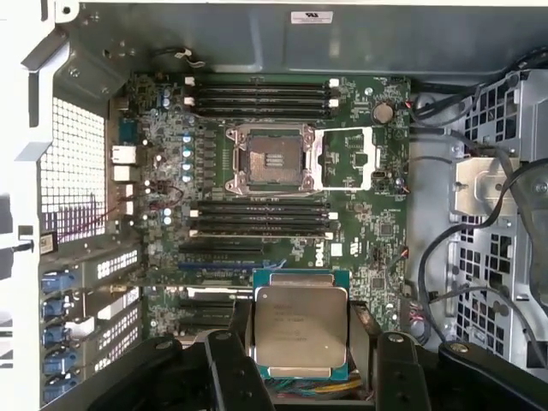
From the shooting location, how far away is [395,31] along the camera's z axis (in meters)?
0.26

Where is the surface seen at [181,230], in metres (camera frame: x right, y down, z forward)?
(-0.101, 0.023, 0.363)

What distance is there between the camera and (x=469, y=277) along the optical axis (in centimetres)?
35.2

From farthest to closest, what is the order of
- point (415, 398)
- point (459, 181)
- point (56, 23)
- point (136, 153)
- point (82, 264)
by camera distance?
1. point (136, 153)
2. point (459, 181)
3. point (82, 264)
4. point (56, 23)
5. point (415, 398)

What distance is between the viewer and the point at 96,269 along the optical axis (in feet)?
0.90

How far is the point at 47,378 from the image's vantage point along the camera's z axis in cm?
24.3

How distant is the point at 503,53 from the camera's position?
0.990ft

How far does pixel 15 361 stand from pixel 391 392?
0.25 metres

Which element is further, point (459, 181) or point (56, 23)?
point (459, 181)

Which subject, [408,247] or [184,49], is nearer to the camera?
[184,49]

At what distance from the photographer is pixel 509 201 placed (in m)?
0.28

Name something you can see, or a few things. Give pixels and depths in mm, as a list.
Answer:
- green motherboard (360, 223): 364 mm
- small thin square cpu (300, 329): 157 mm

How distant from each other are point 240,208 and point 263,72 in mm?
145

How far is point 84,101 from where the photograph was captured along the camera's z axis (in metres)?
0.28

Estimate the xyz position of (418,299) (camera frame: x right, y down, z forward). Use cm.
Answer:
(15.9, 9.9, 37.3)

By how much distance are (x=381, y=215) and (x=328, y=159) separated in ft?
0.27

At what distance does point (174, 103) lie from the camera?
0.36 metres

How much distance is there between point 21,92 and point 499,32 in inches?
13.66
